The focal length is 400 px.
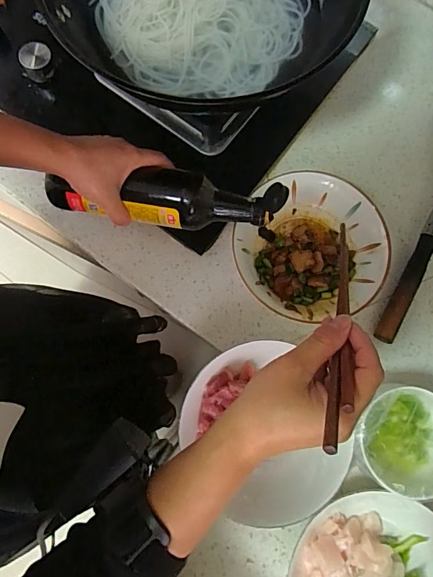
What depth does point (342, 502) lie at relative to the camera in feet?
1.424

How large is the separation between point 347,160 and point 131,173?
28.7 cm

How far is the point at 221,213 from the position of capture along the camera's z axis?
43.0 centimetres

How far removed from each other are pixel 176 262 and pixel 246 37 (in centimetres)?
27.2

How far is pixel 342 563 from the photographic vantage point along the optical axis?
0.410 m

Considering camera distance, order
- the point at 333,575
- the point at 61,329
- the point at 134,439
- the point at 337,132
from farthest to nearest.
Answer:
the point at 61,329 → the point at 337,132 → the point at 333,575 → the point at 134,439

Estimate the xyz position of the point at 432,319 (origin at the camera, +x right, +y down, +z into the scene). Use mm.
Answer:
(263, 36, 482)

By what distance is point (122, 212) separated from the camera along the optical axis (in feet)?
1.398

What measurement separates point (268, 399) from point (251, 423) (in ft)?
0.062

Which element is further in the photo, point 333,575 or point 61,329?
point 61,329

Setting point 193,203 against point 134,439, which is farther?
point 193,203

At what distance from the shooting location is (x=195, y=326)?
1.571 ft

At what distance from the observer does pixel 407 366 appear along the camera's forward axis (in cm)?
47.4

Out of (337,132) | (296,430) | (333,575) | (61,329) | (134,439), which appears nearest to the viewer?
(296,430)

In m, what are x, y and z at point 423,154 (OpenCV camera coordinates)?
(0.277, -0.181, 0.520)

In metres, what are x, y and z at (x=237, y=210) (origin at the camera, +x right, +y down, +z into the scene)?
(0.023, -0.085, 0.426)

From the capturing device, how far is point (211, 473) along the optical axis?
262 mm

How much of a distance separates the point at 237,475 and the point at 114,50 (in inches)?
17.27

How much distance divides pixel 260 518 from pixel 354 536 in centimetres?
10.3

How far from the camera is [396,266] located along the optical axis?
0.493 m

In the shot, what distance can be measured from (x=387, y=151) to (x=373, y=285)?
205mm

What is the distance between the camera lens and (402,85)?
0.540 m
